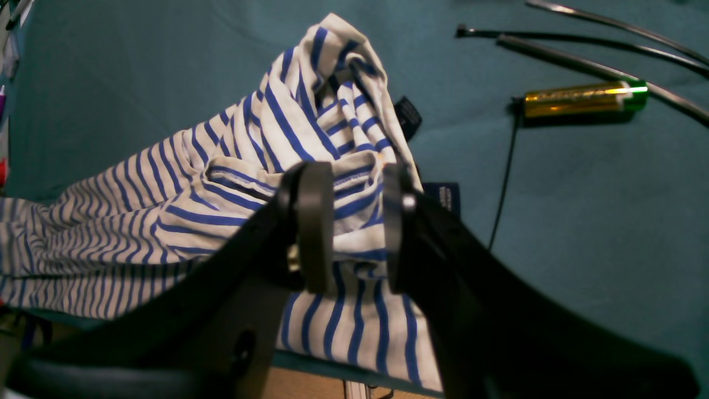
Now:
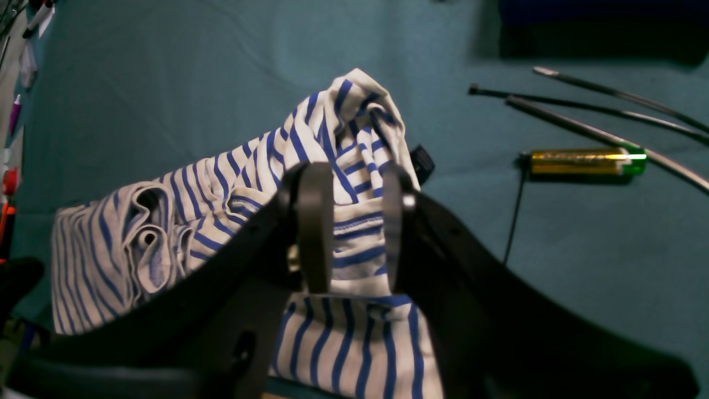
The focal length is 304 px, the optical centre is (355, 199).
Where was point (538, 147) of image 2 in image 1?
[532, 88]
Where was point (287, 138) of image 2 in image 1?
[262, 99]
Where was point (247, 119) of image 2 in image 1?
[221, 83]
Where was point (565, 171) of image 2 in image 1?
[561, 112]
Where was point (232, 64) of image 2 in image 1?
[203, 27]
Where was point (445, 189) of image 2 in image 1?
[434, 144]
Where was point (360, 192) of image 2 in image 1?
[344, 153]
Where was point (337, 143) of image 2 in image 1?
[317, 101]
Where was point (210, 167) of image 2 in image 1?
[187, 140]
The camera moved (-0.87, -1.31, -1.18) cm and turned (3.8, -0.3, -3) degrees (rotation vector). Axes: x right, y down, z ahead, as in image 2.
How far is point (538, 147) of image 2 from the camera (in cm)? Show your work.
Same point in image 1: (532, 88)
Lens distortion: small
With the camera's turn undone = (532, 88) rotated by (-3.8, 0.3, 3) degrees = (535, 119)
Parallax in y = 119 − 147 = -28 px
Pixels from centre = 119 − 199 = -80 px
Depth = (focal length × move down − pixels from centre × move ahead) / parallax = (304 × (-1.31) − (-80) × (-1.18)) / (-28) = (-398.24 − 94.4) / (-28) = -492.64 / (-28) = 17.6 cm
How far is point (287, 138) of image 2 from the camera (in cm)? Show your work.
Same point in image 1: (262, 99)
Lens distortion: small
With the camera's turn undone = (262, 99) rotated by (-3.8, 0.3, 3) degrees = (270, 116)
Parallax in y = 116 − 138 = -22 px
Pixels from centre = 116 − 199 = -83 px
Depth = (focal length × move down − pixels from centre × move ahead) / parallax = (304 × (-1.31) − (-83) × (-1.18)) / (-22) = (-398.24 − 97.94) / (-22) = -496.18 / (-22) = 22.6 cm
